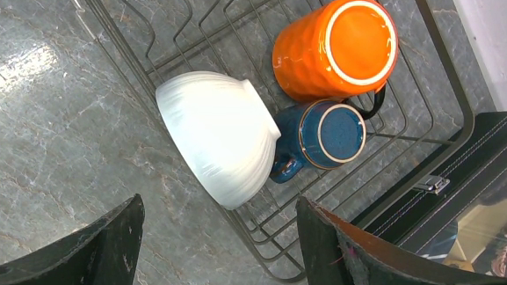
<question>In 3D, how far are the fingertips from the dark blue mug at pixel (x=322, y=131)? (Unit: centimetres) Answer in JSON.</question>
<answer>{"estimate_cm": 16.8}</answer>
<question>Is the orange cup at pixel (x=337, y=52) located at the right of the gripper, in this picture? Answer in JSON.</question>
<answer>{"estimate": true}</answer>
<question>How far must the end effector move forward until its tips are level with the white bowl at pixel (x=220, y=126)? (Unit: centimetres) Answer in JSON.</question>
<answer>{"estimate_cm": 8.9}</answer>
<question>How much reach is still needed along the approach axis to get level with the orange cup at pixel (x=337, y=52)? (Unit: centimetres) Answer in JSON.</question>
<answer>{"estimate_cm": 16.7}</answer>
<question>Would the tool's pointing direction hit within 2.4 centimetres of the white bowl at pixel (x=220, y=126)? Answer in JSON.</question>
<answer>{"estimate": false}</answer>
